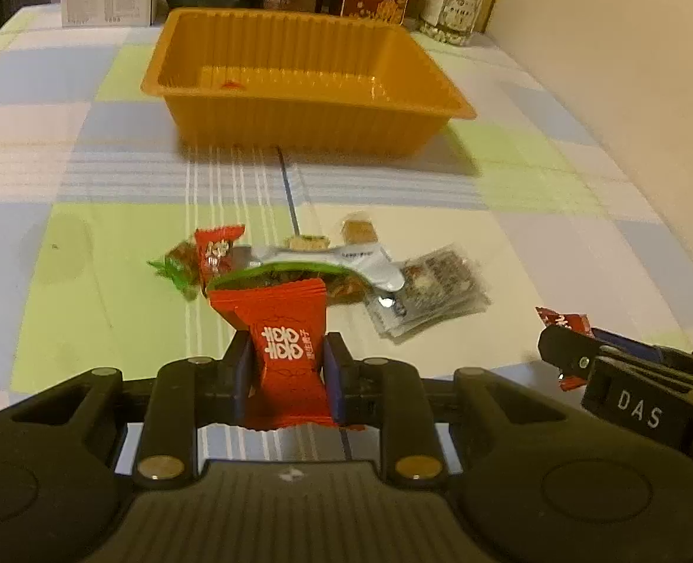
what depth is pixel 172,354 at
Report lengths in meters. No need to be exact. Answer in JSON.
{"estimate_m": 0.22}
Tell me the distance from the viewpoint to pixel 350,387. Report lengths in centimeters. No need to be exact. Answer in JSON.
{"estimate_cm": 10}
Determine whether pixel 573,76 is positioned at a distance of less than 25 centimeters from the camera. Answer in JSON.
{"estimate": false}
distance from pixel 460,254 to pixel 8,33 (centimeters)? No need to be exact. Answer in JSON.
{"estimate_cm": 64}
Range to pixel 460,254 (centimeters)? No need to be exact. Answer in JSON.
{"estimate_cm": 29}
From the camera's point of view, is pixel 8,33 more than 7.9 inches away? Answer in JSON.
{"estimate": true}
